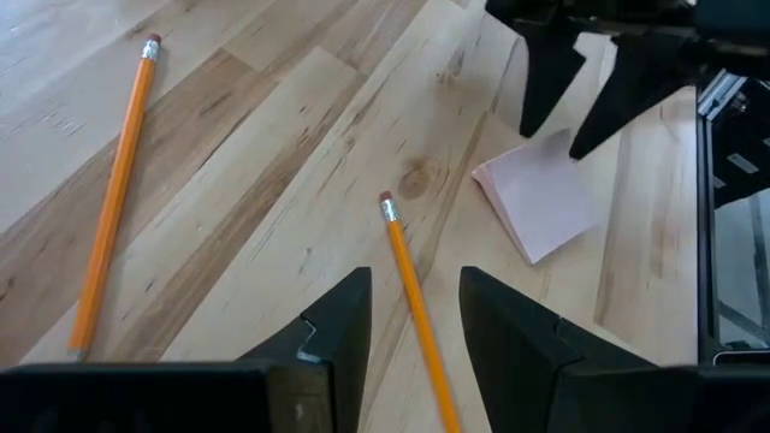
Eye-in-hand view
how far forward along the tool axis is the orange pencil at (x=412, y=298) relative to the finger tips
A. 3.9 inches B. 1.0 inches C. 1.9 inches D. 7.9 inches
A
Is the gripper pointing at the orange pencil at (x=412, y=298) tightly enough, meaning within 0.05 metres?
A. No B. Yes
A
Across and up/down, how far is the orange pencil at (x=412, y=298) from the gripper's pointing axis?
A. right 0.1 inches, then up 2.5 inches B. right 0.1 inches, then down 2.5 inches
B
